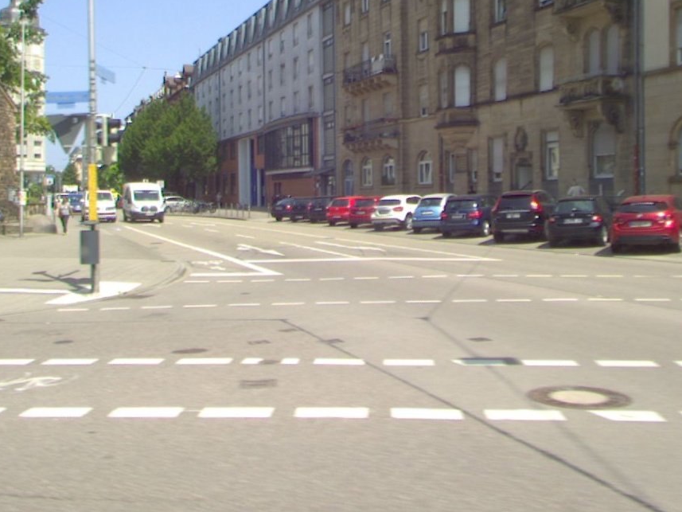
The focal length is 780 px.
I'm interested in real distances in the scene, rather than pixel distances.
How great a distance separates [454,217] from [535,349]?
21.2 meters

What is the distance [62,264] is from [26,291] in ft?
13.4

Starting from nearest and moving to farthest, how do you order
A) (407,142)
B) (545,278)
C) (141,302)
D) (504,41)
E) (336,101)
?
(141,302) → (545,278) → (504,41) → (407,142) → (336,101)

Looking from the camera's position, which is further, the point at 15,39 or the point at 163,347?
the point at 15,39

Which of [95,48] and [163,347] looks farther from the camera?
[95,48]

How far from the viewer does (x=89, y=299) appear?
45.8 feet

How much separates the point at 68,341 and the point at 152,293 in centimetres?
560

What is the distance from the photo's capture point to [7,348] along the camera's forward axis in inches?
352

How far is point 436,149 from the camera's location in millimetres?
43041

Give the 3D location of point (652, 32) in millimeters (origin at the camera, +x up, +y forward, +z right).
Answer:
(7784, 28092, 11279)

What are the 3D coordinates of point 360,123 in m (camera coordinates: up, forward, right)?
(8.04, 48.84, 1.17)

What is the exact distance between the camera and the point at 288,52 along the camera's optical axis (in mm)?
66486

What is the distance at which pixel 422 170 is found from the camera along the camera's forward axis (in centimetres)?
4564

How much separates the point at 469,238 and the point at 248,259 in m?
11.9

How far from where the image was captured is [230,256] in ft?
74.7

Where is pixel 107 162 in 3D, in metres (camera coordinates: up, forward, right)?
(1.70, 14.70, -4.46)

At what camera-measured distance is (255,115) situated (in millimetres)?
76454

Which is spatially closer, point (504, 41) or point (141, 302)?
point (141, 302)

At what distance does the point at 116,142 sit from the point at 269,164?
182ft

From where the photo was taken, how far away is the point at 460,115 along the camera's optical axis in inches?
1549

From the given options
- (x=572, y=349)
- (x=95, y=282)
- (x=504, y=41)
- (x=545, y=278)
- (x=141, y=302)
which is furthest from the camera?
(x=504, y=41)

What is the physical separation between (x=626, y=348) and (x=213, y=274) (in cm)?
1140

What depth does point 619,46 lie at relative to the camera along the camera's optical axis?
29684 millimetres
